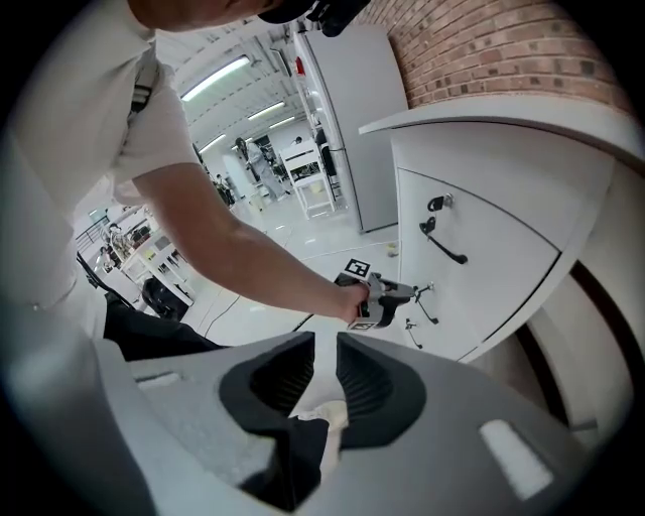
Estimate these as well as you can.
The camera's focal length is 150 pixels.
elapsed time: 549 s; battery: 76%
Prompt: For this image, determine the depth of the point at [276, 315]. Roughly is fine. Say it as you would aloud.
Response: nine hundred twelve millimetres

Prompt: how much deeper in the frame is the point at [298, 188] than the point at [392, 247]
Roughly is fine. Say it as you would aloud.
Response: five hundred twenty-five millimetres

Prompt: Please report the distance between the lens and the tall grey cabinet at [353, 121]. Roughly is fine. Say it as you would aloud.
Response: seven hundred thirteen millimetres

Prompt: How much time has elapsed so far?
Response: The elapsed time is 549 s.

Prompt: What's the straight distance from the point at [392, 207] over to the tall grey cabinet at [353, 121]? Roughly is fine. Say it as you would aloud.
Response: six hundred sixty-three millimetres

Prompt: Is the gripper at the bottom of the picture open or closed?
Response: The gripper is open, with a gap between its two black jaws.

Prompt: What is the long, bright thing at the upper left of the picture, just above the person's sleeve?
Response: It is a ceiling light.

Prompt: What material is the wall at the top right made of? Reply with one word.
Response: Brick

